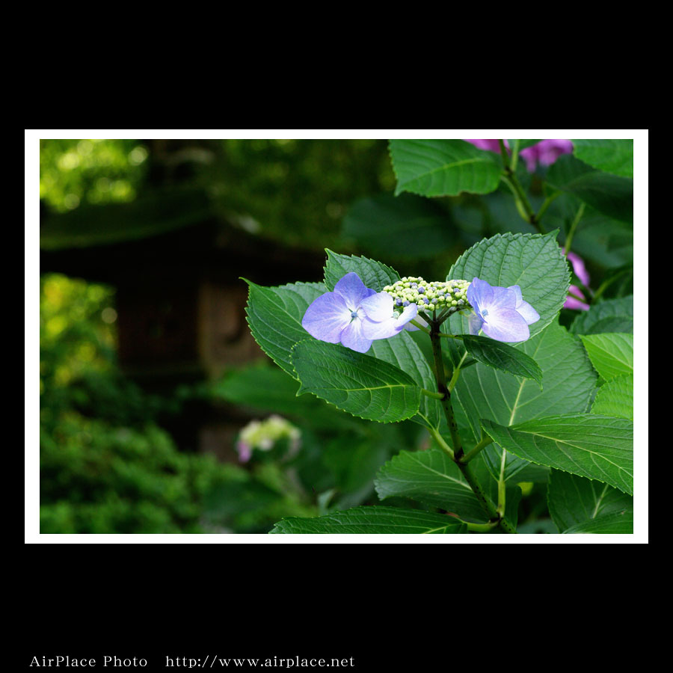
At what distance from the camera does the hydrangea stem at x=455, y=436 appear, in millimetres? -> ~510 millimetres
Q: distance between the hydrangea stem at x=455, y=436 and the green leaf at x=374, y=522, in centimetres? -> ~6.6 centimetres
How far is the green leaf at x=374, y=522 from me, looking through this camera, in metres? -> ~0.529 metres
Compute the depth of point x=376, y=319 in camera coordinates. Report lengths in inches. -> ~18.9 inches
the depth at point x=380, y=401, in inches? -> ~19.4 inches
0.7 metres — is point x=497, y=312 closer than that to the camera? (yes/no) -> Yes
